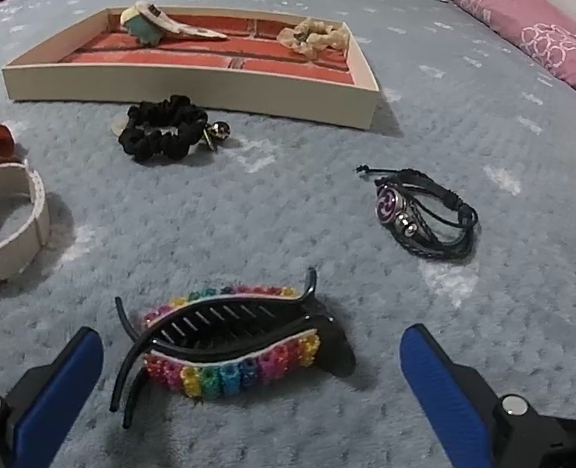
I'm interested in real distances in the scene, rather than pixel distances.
Input: Say how far pixel (101, 132) is from pixel (528, 12). Reply in plain English.
Output: 1.215m
Input: Say how far pixel (507, 377) is from pixel (31, 146). Reply in plain English.
Output: 0.321m
Input: Say how far pixel (442, 466) is from pixel (59, 434). Reply in plain English.
Output: 0.125m
Input: In terms of depth, which comes first from the camera: pixel (507, 377) or pixel (31, 146)? Reply in plain English.
Output: Pixel (507, 377), by the look of it.
Input: What is the depth value of pixel (59, 434)? Reply in plain English.
Output: 0.069m.
Input: I'm checking: pixel (101, 132) further than 0.4m from the camera?
Output: No.
Input: Tell me which of pixel (442, 466) and pixel (5, 69) is more distant from the lens. Reply in plain English.
Output: Pixel (5, 69).
Input: depth from camera for pixel (528, 12)
Reply in plain English.
Output: It's about 0.812m away.
